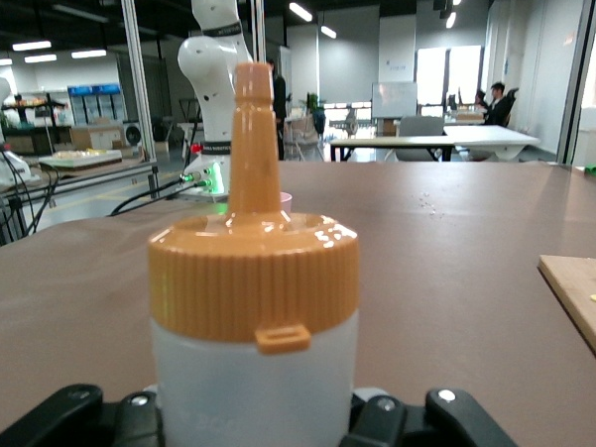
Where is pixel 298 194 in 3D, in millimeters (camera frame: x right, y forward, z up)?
(0, 1038, 77)

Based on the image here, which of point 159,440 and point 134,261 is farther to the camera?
point 134,261

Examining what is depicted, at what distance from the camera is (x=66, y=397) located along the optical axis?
9.7cm

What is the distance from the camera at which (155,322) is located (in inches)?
2.94

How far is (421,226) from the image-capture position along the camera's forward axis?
746 mm

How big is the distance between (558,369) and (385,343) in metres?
0.151

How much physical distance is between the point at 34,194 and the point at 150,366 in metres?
1.304

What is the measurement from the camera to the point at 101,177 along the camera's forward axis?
1.634m

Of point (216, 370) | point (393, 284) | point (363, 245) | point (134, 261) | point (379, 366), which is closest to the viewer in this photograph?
point (216, 370)

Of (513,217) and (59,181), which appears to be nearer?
(513,217)

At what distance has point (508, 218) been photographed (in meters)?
0.781

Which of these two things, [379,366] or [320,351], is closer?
[320,351]

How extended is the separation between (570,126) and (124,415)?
5.509 feet

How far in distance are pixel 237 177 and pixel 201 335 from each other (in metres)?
0.035

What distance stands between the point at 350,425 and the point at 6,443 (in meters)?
0.082

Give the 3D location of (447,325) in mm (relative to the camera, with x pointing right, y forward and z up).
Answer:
(160, 408, -110)

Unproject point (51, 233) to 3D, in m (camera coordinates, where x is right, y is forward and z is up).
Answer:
(-0.490, 0.755, -0.020)

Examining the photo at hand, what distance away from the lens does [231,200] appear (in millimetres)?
85

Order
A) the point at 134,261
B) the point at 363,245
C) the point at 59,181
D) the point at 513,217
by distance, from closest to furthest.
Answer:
the point at 134,261, the point at 363,245, the point at 513,217, the point at 59,181

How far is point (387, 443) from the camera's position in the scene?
9.8 cm

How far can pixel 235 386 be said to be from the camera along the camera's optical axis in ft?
0.224

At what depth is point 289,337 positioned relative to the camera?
68 mm

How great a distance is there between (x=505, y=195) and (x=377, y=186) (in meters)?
0.333
